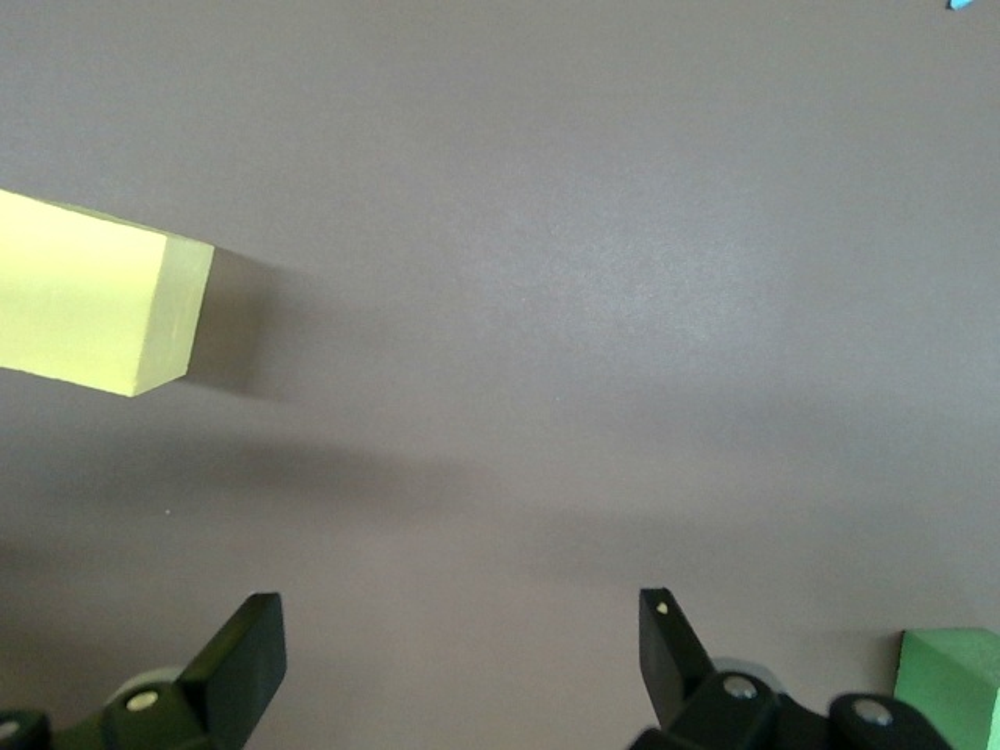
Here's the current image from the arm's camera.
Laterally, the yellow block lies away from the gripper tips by 5.4 in to the left.
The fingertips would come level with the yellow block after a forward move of 2.8 in.
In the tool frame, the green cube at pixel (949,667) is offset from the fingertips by 10.7 in to the right, 5.1 in down and 6.6 in forward.
